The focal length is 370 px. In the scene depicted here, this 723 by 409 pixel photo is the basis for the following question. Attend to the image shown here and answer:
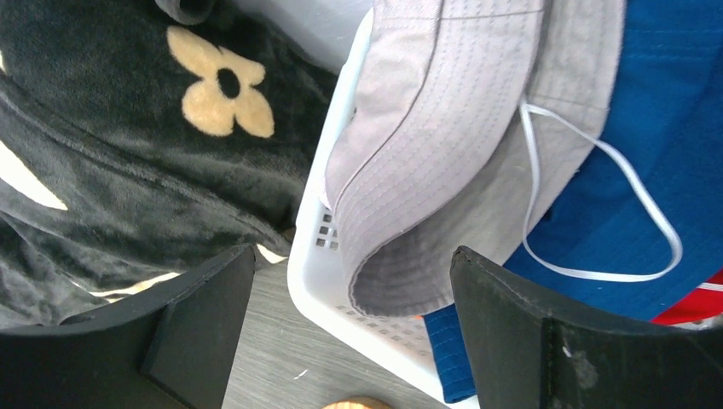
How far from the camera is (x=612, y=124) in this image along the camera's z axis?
0.518 feet

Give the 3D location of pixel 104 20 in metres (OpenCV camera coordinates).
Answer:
(-0.167, -0.125, 0.240)

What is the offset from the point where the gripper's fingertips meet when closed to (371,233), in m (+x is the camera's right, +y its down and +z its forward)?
(0.010, -0.006, 0.025)

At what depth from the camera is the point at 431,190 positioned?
0.564 feet

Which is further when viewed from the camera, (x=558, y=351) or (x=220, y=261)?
(x=220, y=261)

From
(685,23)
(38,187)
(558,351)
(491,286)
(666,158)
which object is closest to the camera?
(558,351)

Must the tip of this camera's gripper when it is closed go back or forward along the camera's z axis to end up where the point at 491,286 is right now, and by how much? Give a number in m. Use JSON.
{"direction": "back", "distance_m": 0.045}

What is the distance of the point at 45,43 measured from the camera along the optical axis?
0.229 metres

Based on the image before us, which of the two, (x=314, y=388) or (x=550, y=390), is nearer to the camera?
(x=550, y=390)

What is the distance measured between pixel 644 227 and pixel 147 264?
0.370 metres

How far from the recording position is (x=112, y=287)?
381 millimetres

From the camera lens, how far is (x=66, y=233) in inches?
11.81

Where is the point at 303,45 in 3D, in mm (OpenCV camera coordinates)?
(-56, -174, 390)

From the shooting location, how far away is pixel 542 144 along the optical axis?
17.1cm

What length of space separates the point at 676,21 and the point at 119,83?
298 millimetres

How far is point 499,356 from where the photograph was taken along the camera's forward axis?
0.100 metres

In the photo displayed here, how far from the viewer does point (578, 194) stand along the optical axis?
176 millimetres

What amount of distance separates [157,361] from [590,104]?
0.180m

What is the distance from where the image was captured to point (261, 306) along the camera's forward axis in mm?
468

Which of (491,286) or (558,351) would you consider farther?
(491,286)

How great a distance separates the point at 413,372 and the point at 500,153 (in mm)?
134

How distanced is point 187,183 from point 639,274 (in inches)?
12.04

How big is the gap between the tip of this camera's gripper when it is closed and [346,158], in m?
0.072

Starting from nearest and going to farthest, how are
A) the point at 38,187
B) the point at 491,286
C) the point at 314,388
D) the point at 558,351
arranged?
the point at 558,351, the point at 491,286, the point at 38,187, the point at 314,388

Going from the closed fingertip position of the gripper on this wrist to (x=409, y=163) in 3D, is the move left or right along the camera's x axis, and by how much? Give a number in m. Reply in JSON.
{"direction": "right", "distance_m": 0.029}

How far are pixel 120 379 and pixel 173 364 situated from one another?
0.064ft

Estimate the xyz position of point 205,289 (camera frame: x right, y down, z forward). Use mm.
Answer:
(-42, 22, 103)
